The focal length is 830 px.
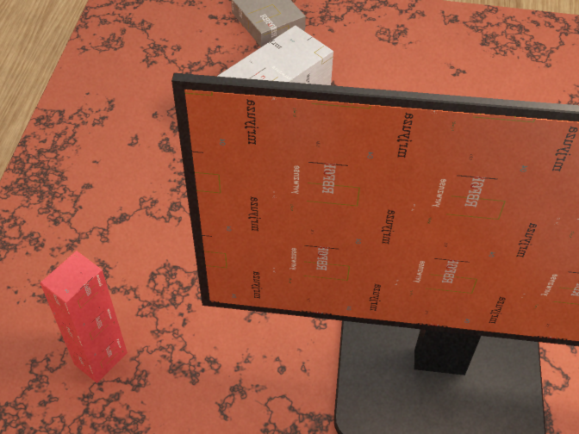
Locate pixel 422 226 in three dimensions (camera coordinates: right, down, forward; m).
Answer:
(0.110, 0.007, 0.694)

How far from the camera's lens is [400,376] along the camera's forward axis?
91.4 centimetres

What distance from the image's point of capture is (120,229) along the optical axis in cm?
103.9

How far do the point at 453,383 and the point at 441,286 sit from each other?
192 mm

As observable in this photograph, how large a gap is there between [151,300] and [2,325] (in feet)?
0.571

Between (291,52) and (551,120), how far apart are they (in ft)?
1.952

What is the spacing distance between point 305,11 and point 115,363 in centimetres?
64.5

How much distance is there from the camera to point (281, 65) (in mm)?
1113

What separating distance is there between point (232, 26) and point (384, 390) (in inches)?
24.90

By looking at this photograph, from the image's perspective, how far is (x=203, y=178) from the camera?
0.676 meters

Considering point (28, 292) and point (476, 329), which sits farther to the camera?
point (28, 292)

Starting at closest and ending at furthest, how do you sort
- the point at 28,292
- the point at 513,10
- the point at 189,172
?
the point at 189,172 < the point at 28,292 < the point at 513,10

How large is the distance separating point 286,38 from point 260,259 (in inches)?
18.83

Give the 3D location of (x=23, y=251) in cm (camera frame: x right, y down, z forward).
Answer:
(-32.9, 4.2, 101.7)

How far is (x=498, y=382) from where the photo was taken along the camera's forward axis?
0.912 metres

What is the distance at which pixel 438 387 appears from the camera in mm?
907

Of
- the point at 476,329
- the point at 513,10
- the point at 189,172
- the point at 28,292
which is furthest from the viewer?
the point at 513,10

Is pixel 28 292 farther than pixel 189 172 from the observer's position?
Yes

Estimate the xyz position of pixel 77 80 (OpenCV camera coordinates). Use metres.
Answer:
(-0.307, -0.198, 1.197)

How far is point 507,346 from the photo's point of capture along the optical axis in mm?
938

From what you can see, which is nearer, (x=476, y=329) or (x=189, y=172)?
(x=189, y=172)

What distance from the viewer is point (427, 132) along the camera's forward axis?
0.605m

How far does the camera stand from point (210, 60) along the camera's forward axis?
1.224 metres
